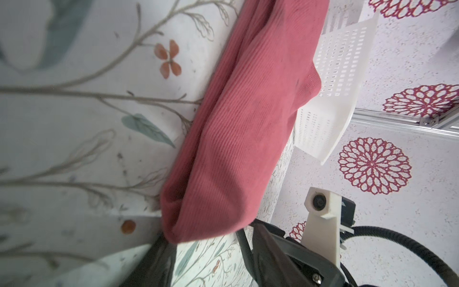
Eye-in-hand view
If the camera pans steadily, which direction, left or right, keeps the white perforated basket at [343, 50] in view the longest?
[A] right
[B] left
A
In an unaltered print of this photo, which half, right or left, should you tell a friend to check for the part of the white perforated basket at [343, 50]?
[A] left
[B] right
B
